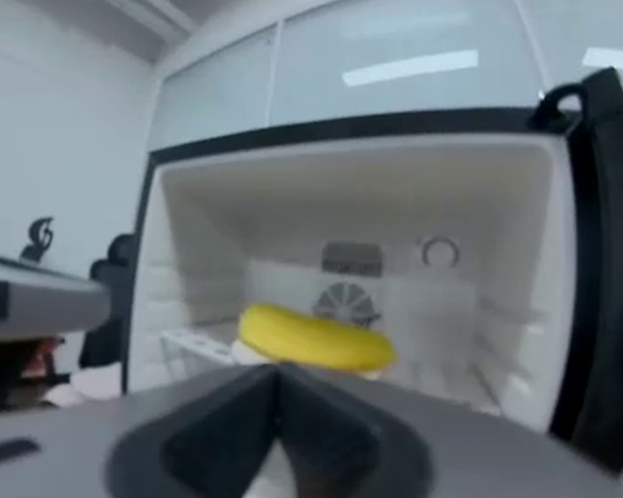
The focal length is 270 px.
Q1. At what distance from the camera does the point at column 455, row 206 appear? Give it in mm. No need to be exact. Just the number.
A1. 274

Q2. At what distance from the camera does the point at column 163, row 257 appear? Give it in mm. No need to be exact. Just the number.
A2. 284

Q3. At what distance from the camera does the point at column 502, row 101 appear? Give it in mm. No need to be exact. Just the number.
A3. 678

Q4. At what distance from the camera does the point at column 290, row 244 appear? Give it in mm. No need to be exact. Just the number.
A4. 419

